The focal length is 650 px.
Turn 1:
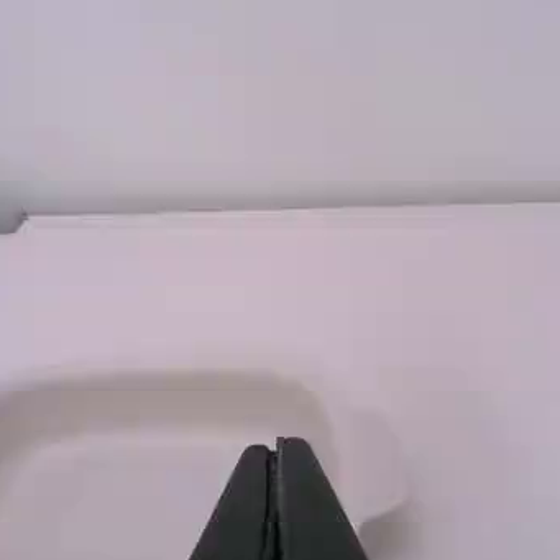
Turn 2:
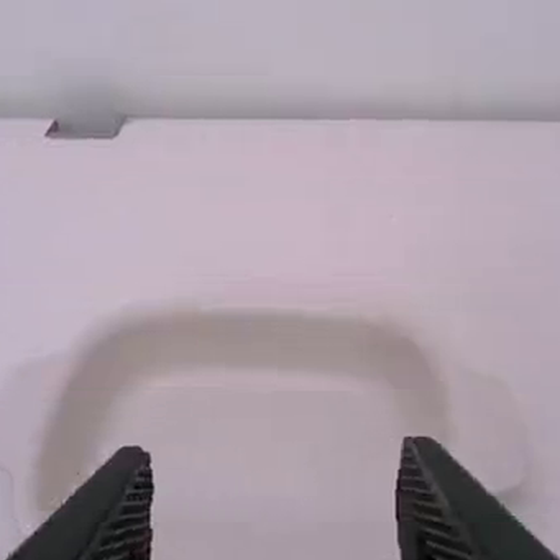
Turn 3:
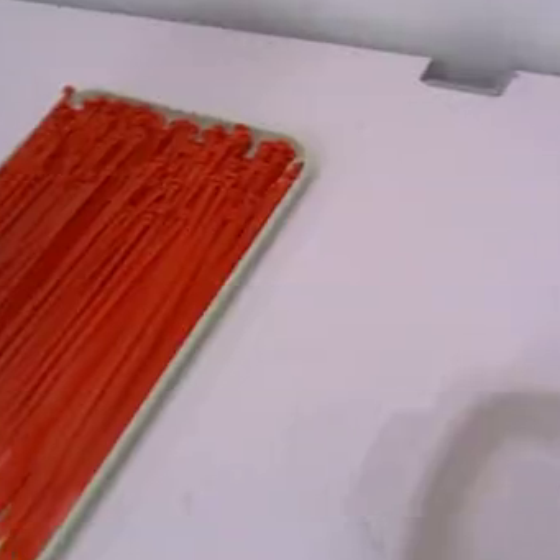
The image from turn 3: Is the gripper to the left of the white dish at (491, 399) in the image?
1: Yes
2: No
1
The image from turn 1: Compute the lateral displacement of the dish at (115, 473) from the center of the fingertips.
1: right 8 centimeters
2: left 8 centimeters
2
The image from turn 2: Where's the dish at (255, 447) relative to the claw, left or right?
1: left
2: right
1
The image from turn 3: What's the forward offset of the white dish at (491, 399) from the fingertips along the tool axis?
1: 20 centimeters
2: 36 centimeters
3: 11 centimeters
1
